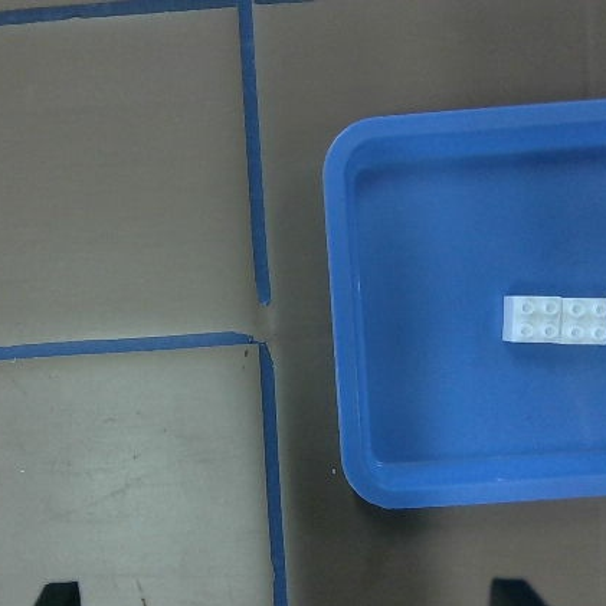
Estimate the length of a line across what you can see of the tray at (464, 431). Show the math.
Physical size ≈ 26.6 cm
Opposite edges: (505, 107), (531, 500)
Size in the image = √((531 − 505)² + (500 − 107)²) = 394 px
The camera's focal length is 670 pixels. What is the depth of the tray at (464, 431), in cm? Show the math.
Depth = focal length × physical size / size in the image = 670 × 26.6 / 394 = 45.2 cm
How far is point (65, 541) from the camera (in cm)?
50.4
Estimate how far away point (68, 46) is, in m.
0.481
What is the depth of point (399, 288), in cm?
48.2
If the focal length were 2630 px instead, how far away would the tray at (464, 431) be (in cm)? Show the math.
Depth = focal length × physical size / size in the image = 2630 × 26.6 / 394 = 177.6 cm
